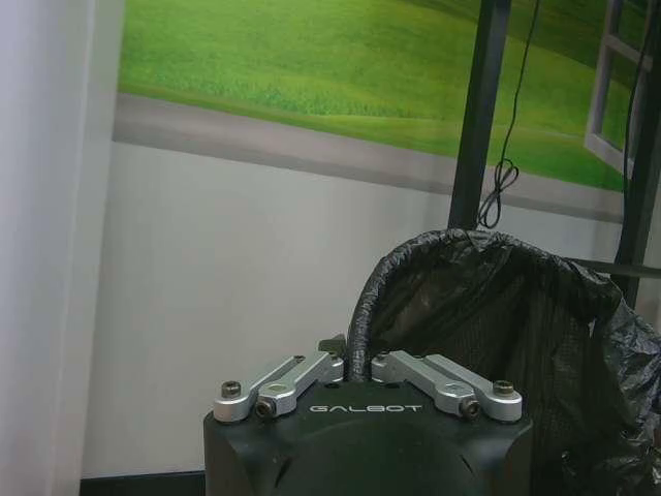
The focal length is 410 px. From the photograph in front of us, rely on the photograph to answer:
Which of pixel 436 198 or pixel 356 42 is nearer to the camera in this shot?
pixel 356 42

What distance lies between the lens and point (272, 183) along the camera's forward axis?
80.3cm

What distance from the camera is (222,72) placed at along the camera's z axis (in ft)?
2.462

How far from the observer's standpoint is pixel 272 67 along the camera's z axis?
777mm

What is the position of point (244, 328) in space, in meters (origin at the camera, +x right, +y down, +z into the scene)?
(-0.178, 0.148, 0.820)

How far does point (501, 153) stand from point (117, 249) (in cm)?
85.6

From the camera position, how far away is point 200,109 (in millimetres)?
746

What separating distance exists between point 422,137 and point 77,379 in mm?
768

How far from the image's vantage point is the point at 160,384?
78.2 cm

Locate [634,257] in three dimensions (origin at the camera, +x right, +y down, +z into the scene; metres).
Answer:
(0.733, 0.007, 0.980)

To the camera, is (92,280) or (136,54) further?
(136,54)

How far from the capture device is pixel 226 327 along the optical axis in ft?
2.652

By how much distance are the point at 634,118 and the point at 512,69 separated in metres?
0.400

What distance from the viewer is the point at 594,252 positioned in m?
1.099

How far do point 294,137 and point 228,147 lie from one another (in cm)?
13.0

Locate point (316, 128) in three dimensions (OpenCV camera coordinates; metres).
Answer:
(-0.032, -0.254, 0.818)

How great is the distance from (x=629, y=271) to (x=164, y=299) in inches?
33.53

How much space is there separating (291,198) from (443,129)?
382 millimetres

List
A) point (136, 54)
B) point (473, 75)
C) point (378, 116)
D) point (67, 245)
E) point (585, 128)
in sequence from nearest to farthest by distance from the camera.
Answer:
1. point (67, 245)
2. point (136, 54)
3. point (473, 75)
4. point (378, 116)
5. point (585, 128)

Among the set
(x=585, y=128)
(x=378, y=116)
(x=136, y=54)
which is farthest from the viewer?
(x=585, y=128)

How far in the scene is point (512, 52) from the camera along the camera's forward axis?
940 mm

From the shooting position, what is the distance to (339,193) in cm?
84.9

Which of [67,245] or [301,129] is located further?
[301,129]
